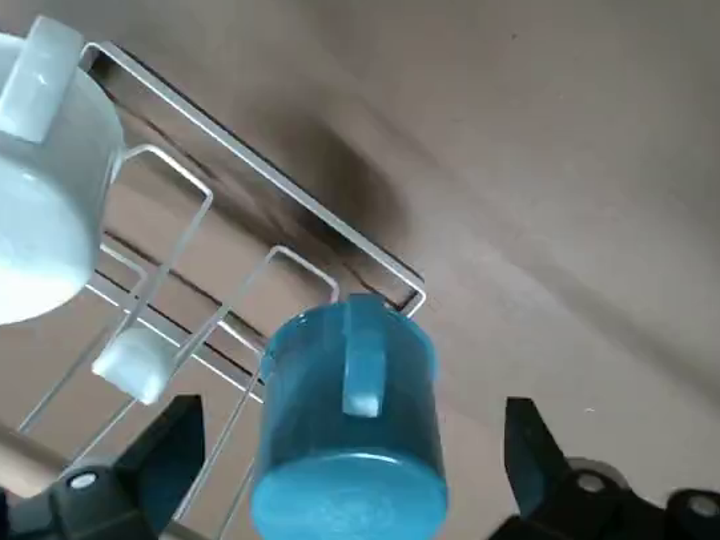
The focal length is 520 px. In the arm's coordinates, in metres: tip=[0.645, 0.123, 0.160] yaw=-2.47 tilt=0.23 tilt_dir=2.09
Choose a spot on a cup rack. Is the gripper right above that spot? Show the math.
Cup rack: pixel (265, 169)
Going straight down, the gripper lands at: (359, 391)
Offset right in the image ≈ -0.069 m
Offset up in the image ≈ 0.036 m
Image right, in the arm's axes = (cos(yaw), sin(yaw)) = (cos(-2.47), sin(-2.47)) = (-0.783, -0.622)
Image up, in the arm's axes = (-sin(yaw), cos(yaw)) = (0.622, -0.783)
Move = offset right × image right + offset up × image up = -0.069 × (-0.783, -0.622) + 0.036 × (0.622, -0.783) = (0.076, 0.015) m
Goal = tip + move = (0.645, 0.123) + (0.076, 0.015) = (0.721, 0.138) m
Distance to move = √(0.076² + 0.015²) = 0.077 m
Lined up (within 0.02 m)? 0.077 ≥ 0.02, so no
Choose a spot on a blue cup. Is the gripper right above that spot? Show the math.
Blue cup: pixel (350, 431)
Going straight down, the gripper lands at: (359, 391)
Offset right in the image ≈ -0.002 m
Offset up in the image ≈ -0.010 m
Image right, in the arm's axes = (cos(yaw), sin(yaw)) = (cos(-2.47), sin(-2.47)) = (-0.783, -0.622)
Image up, in the arm's axes = (-sin(yaw), cos(yaw)) = (0.622, -0.783)
Move = offset right × image right + offset up × image up = -0.002 × (-0.783, -0.622) + (-0.010) × (0.622, -0.783) = (-0.005, 0.009) m
Goal = tip + move = (0.645, 0.123) + (-0.005, 0.009) = (0.640, 0.132) m
Distance to move = √((-0.005)² + 0.009²) = 0.010 m
Lined up (within 0.02 m)? 0.010 < 0.02, so yes
